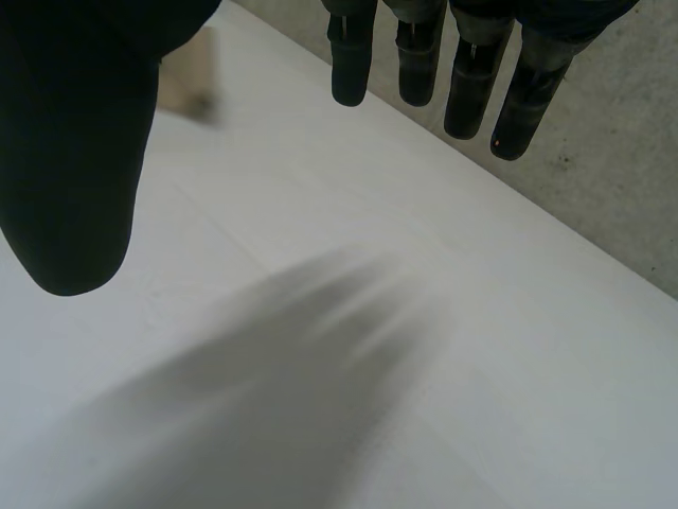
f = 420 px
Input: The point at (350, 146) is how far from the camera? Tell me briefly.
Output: Roughly 19.0 in.
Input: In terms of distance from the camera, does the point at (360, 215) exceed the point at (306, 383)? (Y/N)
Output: Y
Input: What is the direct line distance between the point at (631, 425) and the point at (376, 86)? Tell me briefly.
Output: Roughly 25.5 in.
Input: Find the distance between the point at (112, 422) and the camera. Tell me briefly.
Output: Maybe 5.9 in.
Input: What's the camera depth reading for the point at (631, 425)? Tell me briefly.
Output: Roughly 11.1 in from the viewpoint.
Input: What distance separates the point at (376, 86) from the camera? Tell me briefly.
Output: Roughly 29.9 in.
